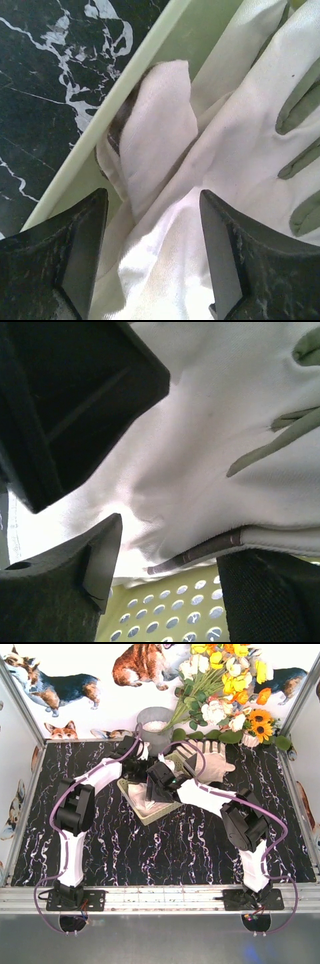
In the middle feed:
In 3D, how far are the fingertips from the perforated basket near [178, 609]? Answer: Estimated at 6.7 centimeters.
